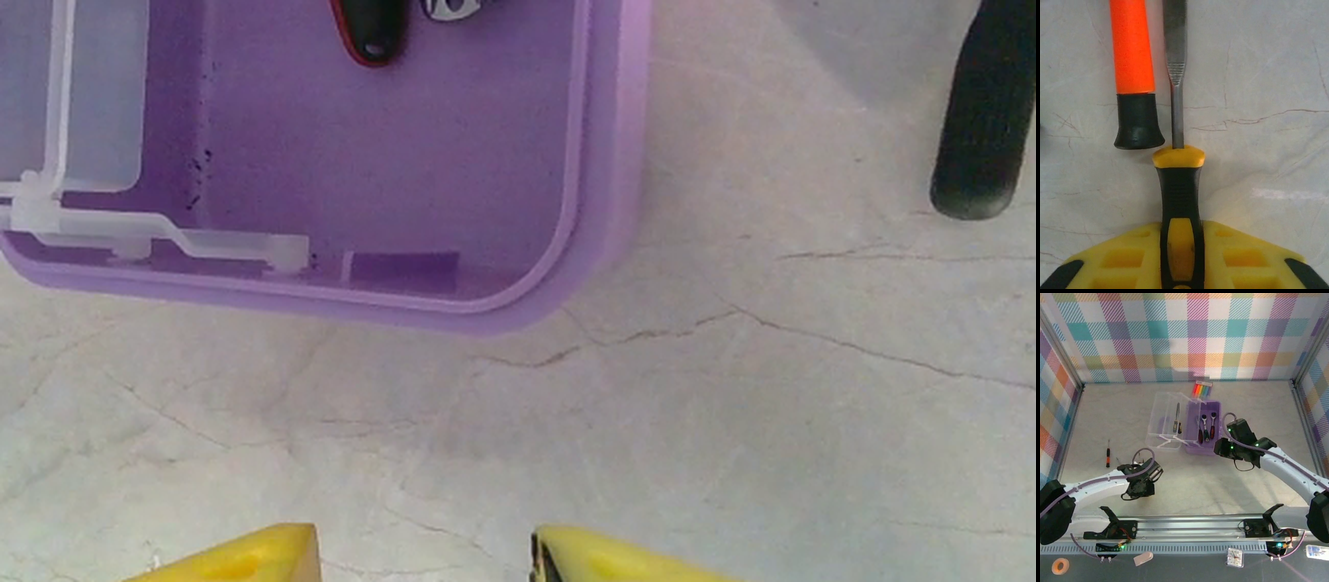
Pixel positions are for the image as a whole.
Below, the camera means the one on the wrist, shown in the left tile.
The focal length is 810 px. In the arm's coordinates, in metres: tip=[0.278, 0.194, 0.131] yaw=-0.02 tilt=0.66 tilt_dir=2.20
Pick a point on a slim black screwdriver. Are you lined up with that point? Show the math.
Slim black screwdriver: at (1000, 57)
Going straight down, the gripper lands at: (628, 425)
Gap right in the picture: about 0.077 m
Gap up in the picture: about 0.076 m
Picture right, in the arm's axes = (cos(yaw), sin(yaw)) = (cos(-0.02), sin(-0.02)) = (1.000, -0.020)
Picture up, in the arm's axes = (-sin(yaw), cos(yaw)) = (0.020, 1.000)
Move = gap right * picture right + gap up * picture up = 0.077 * (1.000, -0.020) + 0.076 * (0.020, 1.000) = (0.079, 0.074) m
Target = tip + move = (0.278, 0.194) + (0.079, 0.074) = (0.357, 0.268) m
Length of the move = sqrt(0.079^2 + 0.074^2) = 0.108 m
Lined up (within 0.02 m)? 0.108 >= 0.02, so no
